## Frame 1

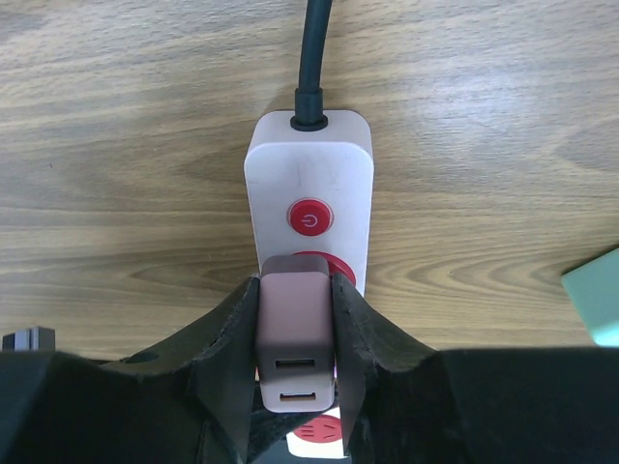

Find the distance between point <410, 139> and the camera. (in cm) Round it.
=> 15
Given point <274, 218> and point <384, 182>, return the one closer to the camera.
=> point <274, 218>
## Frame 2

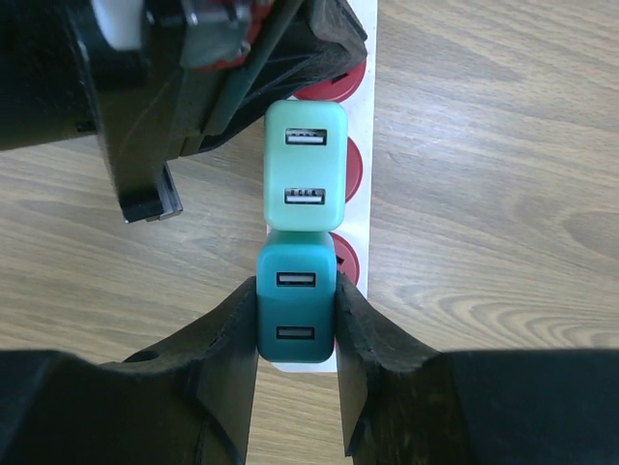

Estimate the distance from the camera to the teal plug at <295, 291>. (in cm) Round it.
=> 12
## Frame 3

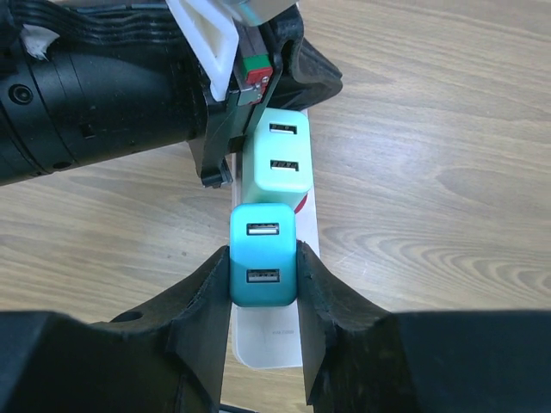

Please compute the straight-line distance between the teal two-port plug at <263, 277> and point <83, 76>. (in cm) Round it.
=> 9
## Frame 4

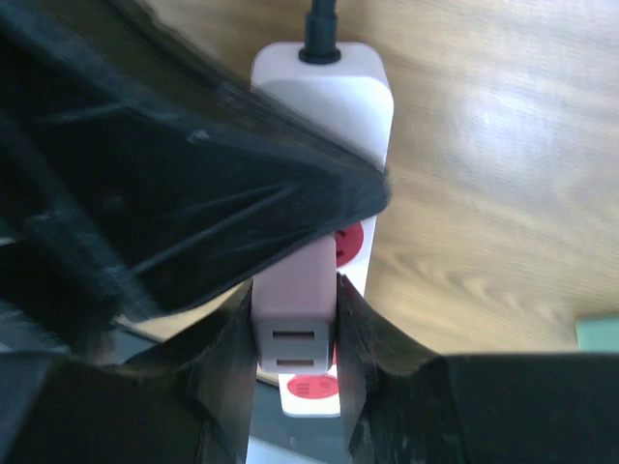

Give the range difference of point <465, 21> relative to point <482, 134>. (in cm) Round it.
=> -2
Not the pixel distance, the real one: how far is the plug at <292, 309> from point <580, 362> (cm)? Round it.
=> 9
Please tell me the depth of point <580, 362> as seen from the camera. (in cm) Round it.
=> 3
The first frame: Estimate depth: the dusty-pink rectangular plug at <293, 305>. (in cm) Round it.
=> 13
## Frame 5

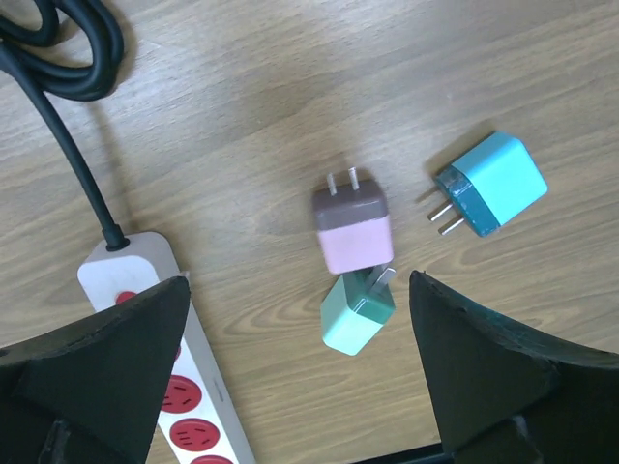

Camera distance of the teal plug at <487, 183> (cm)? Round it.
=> 21
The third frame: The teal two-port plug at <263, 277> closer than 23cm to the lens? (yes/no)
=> yes
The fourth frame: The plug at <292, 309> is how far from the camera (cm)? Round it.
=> 11
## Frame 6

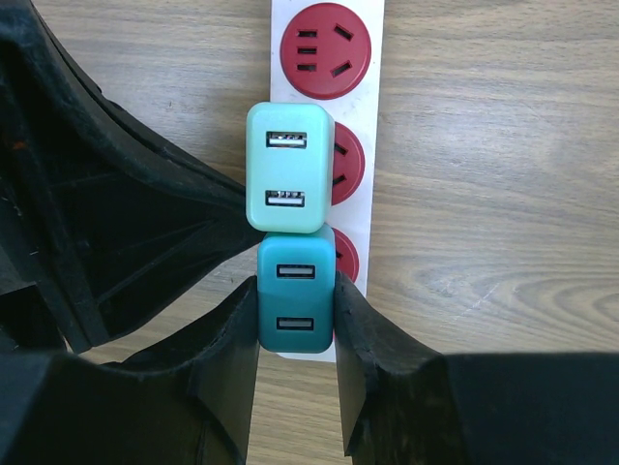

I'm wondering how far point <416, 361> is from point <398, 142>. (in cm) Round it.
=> 13
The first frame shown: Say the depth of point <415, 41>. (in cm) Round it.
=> 13
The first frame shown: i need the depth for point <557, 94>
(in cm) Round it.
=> 13
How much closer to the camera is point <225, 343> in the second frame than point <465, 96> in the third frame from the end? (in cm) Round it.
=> 5
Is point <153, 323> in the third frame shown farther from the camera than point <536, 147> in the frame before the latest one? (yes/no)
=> no
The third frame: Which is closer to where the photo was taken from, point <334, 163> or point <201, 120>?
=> point <201, 120>
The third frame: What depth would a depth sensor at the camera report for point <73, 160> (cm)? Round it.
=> 12
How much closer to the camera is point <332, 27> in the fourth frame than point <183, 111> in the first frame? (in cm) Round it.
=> 5
